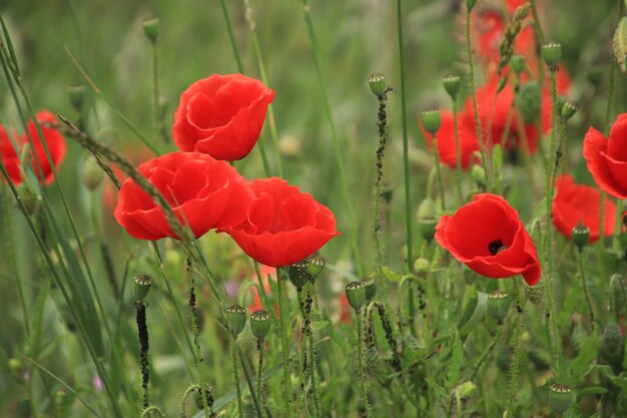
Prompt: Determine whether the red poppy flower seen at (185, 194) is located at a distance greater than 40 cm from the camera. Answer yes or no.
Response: Yes

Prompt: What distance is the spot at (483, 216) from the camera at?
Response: Roughly 78.5 cm from the viewpoint.

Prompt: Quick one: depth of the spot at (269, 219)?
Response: 76.9 cm from the camera.

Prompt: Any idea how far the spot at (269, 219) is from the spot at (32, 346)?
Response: My estimate is 21.6 cm.

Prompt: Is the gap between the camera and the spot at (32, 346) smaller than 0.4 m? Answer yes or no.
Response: No

